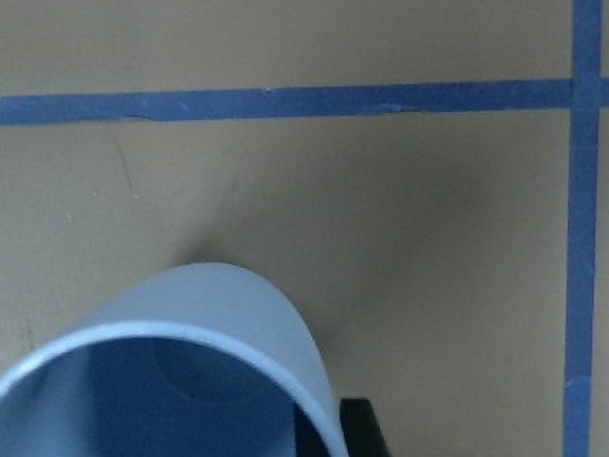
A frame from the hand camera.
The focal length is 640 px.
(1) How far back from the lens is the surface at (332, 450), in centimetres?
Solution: 12.5 centimetres
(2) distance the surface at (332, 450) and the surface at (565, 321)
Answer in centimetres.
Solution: 13.3 centimetres
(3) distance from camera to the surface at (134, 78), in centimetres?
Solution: 20.5 centimetres
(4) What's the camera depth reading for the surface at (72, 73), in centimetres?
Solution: 20.4 centimetres
